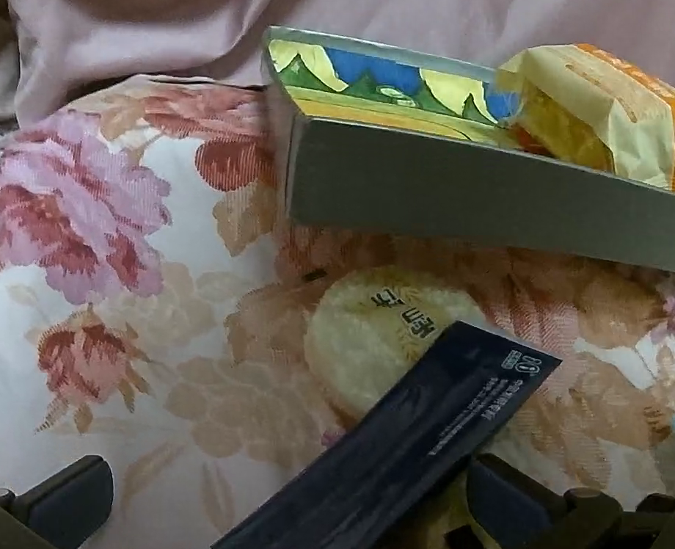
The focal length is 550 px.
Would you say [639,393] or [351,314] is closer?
[351,314]

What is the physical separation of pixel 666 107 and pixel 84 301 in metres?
0.272

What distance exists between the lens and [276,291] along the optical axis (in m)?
0.245

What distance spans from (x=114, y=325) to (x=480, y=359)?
0.473 feet

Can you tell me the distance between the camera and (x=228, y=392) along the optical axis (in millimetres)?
199

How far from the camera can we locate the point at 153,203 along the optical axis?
243 mm

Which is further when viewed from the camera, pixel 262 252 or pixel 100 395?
pixel 262 252

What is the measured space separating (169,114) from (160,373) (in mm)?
138

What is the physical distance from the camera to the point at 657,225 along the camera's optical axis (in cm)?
19.8

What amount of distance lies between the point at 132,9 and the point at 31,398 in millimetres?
311

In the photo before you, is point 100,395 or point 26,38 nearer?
point 100,395

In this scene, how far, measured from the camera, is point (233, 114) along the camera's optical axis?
10.92 inches

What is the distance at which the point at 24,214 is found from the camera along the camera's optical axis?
0.714 ft

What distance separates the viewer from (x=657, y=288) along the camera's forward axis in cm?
25.0

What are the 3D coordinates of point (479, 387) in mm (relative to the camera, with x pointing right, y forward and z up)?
(48, 176, -37)

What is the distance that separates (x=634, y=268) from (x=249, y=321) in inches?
7.48

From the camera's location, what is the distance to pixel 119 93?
28.6cm

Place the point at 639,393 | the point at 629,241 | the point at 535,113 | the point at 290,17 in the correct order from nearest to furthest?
the point at 629,241, the point at 639,393, the point at 535,113, the point at 290,17

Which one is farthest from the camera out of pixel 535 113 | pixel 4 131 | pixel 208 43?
pixel 208 43

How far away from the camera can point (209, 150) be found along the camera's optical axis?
247 millimetres

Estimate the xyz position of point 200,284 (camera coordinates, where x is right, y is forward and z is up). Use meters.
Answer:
(-0.061, 0.240, -0.004)

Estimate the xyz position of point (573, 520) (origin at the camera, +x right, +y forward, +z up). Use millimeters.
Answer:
(42, 82, -41)

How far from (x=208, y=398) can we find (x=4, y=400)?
0.077m
